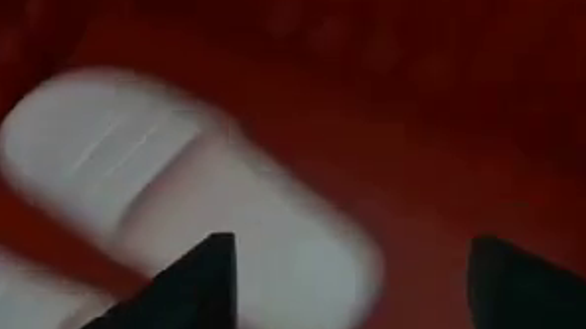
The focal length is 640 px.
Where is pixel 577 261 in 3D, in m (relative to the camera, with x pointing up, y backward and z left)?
(-0.055, -0.364, -0.162)

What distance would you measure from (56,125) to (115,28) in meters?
0.10

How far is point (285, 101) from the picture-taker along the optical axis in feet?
1.37

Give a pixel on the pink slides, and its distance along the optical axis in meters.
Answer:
(154, 199), 0.360 meters

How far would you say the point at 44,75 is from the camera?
0.40 metres

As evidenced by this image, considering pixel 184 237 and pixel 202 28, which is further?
pixel 202 28

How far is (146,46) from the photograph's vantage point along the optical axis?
440 mm

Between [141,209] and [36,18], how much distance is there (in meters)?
0.13

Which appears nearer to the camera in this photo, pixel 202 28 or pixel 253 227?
pixel 253 227

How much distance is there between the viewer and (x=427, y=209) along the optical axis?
38.6cm

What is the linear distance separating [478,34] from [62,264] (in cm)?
26.4

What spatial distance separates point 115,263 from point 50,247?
1.62 inches

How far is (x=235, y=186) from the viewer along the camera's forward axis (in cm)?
36.0

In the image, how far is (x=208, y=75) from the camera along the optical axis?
430mm

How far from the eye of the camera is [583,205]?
1.229ft

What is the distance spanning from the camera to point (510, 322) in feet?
0.29

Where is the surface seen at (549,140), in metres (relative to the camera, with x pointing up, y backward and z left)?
(0.014, -0.381, -0.153)
